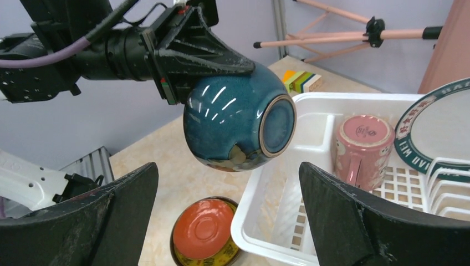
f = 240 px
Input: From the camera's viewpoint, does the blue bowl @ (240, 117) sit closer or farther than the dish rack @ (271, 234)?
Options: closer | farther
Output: closer
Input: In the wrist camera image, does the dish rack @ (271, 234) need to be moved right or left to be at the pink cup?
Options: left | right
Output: right
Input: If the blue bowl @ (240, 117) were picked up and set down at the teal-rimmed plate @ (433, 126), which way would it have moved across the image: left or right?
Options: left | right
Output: right
